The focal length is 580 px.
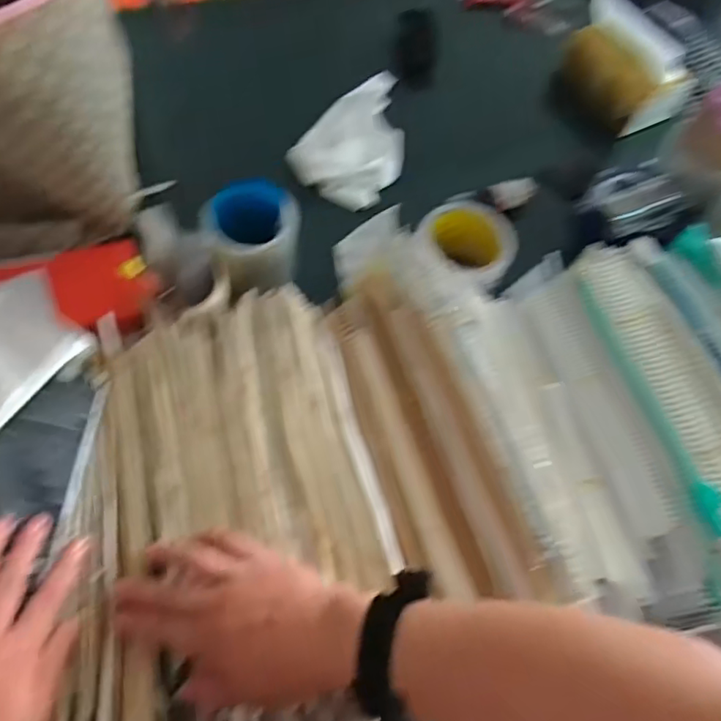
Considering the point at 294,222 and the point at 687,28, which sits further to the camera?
the point at 687,28

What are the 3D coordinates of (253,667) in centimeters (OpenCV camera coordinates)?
(-6.9, 19.7, 38.0)

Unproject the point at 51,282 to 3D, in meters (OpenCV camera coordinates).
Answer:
(-0.313, -0.079, 0.572)

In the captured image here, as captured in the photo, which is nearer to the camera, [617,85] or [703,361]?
[703,361]

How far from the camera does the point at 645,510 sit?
1.677 feet

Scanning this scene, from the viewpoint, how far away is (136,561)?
44.5cm

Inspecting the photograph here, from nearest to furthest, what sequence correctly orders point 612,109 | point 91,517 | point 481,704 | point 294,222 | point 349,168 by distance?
point 481,704 < point 91,517 < point 294,222 < point 349,168 < point 612,109

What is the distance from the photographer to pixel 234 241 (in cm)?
57.8

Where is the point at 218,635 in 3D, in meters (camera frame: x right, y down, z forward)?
(-0.094, 0.181, 0.388)

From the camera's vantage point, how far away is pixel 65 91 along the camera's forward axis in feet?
1.516

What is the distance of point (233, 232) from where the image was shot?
577 millimetres

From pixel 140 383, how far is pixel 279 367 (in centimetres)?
12.4

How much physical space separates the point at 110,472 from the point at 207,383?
10.7cm

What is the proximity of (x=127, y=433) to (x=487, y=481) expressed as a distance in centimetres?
30.8

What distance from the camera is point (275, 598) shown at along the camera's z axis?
384 mm

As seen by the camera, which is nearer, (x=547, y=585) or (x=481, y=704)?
(x=481, y=704)

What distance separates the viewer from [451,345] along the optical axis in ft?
1.794

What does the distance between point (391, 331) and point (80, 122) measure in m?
0.337

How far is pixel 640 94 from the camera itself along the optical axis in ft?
2.506

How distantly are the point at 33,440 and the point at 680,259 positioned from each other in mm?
647

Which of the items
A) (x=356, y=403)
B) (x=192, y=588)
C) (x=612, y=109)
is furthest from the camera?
(x=612, y=109)

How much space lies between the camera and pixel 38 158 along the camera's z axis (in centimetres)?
50.0

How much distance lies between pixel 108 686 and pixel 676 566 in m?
0.453
